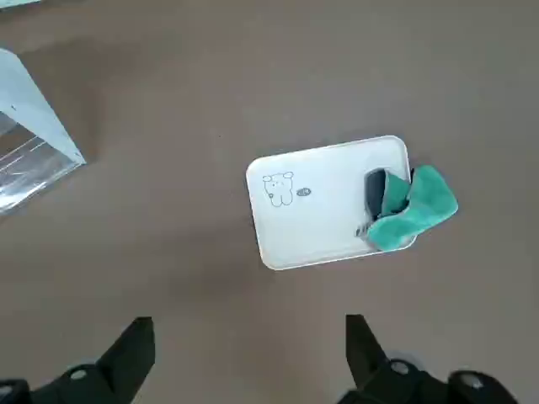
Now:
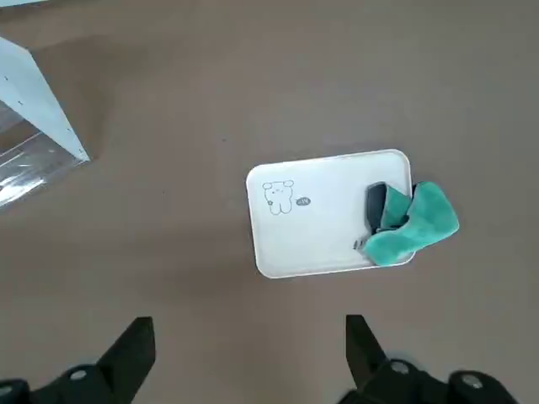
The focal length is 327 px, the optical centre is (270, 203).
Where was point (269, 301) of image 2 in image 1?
[275, 293]
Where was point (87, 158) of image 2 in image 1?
[83, 161]
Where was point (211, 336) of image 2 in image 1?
[220, 331]
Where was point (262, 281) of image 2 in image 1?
[267, 273]
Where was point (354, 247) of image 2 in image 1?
[357, 235]
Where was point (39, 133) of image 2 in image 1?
[34, 137]
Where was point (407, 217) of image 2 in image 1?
[407, 201]
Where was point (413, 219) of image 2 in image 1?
[412, 203]
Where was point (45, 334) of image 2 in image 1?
[51, 340]
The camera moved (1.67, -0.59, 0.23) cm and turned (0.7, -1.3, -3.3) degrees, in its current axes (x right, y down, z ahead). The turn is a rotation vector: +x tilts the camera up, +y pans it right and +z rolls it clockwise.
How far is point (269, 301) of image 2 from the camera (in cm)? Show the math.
In image 1: (275, 293)
Lens distortion: small
With the camera's turn undone = (275, 293) rotated by (-0.7, 1.3, 3.3) degrees = (277, 298)
Disparity in x = 277 - 269 = 8 px, too small to triangulate
Estimated depth ≈ 64.8 cm
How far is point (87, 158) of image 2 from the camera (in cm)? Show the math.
In image 1: (83, 161)
Lens distortion: small
With the camera's turn undone = (83, 161) rotated by (-0.7, 1.3, 3.3) degrees = (96, 155)
Disparity in x = 96 - 87 = 9 px, too small to triangulate
Estimated depth ≈ 63.1 cm
